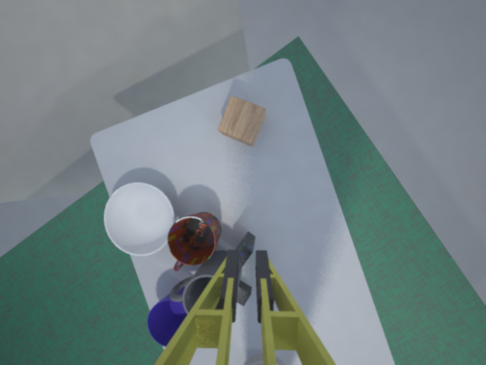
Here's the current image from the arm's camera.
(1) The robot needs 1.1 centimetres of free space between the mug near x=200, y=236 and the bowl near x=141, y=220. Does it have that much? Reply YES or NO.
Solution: NO
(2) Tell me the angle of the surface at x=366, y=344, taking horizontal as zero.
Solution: Approximately 0 deg
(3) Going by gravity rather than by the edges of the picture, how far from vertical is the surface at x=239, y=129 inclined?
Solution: Approximately 90 deg
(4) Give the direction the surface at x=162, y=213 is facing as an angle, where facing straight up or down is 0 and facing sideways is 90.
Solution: Approximately 3 deg
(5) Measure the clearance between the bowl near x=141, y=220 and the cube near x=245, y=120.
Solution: Approximately 14.2 centimetres
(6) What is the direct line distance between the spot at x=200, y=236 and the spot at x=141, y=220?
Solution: Approximately 11.7 centimetres
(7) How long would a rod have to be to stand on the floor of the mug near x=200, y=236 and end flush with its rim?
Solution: Approximately 7.1 centimetres
